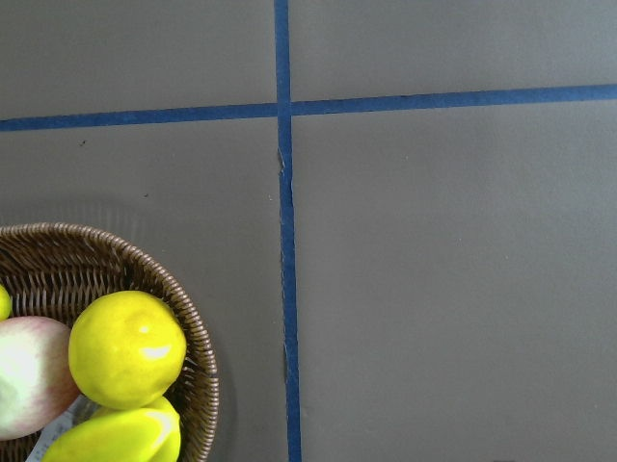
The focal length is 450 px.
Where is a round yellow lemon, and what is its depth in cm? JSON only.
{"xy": [127, 344], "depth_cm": 27.6}
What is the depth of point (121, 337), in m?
0.277
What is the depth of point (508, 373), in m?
0.327
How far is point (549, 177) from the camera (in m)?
0.315
